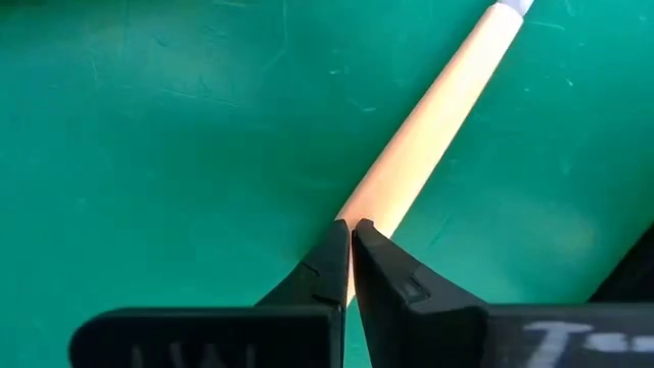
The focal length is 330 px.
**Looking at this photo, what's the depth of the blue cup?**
I can't find the blue cup in this picture.

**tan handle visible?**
Yes.

